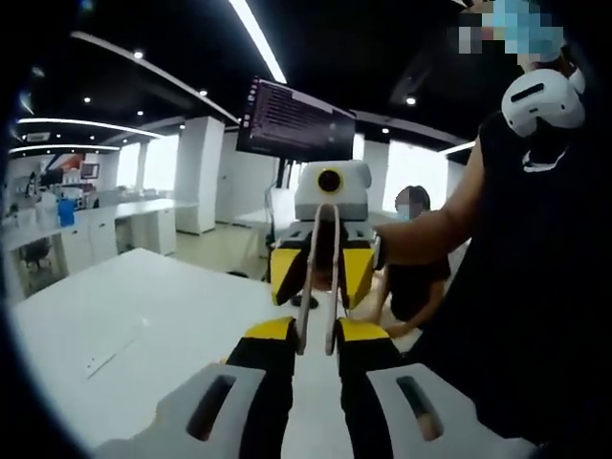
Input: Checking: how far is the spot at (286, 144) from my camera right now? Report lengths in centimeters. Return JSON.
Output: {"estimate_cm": 79}
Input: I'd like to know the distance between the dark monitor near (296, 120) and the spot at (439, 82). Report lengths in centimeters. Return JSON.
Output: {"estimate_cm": 304}
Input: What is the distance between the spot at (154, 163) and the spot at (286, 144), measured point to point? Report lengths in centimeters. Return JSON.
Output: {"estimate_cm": 533}
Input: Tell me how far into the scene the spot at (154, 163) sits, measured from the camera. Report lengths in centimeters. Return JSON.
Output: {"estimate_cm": 388}
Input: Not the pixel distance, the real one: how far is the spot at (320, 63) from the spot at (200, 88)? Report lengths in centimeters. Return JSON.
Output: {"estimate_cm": 200}
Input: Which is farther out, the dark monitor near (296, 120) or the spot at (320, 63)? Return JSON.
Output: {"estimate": "spot at (320, 63)"}
